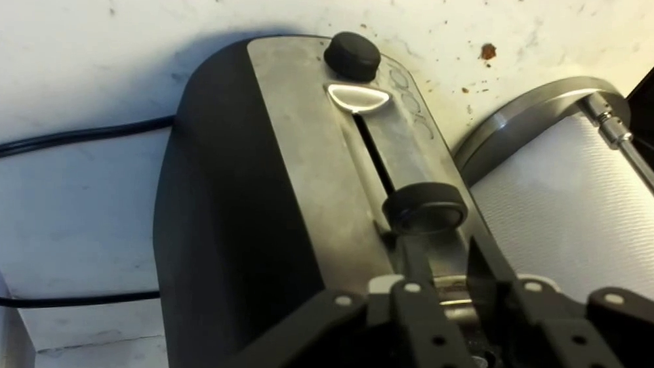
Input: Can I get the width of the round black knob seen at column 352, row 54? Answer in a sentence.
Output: The width of the round black knob seen at column 352, row 54 is 1.0 inches.
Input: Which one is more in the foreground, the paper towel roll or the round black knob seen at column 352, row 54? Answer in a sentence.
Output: In the comparison between the paper towel roll and the round black knob seen at column 352, row 54, the closer to the camera is the round black knob.
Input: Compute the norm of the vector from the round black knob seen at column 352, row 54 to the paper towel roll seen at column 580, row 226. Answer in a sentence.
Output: The vector from the round black knob seen at column 352, row 54 to the paper towel roll seen at column 580, row 226 has a length of 8.5 inches.
